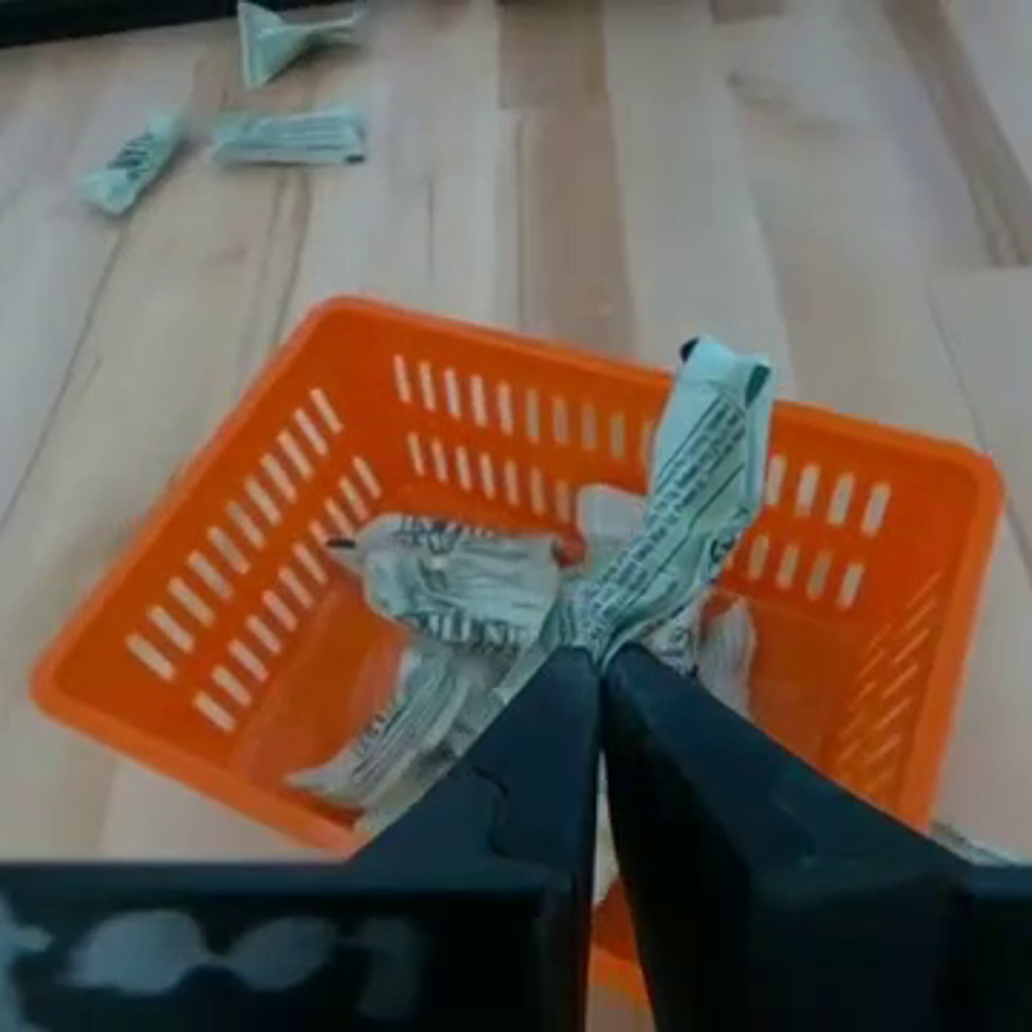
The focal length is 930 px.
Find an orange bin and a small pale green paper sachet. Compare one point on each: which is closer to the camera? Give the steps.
Orange bin: pixel (417, 414), depth ≈ 23.1 cm
Small pale green paper sachet: pixel (316, 139), depth ≈ 34.9 cm
Depths: 23.1 < 34.9
Closer: orange bin
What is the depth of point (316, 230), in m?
0.329
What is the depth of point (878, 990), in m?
0.044
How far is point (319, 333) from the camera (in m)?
0.216
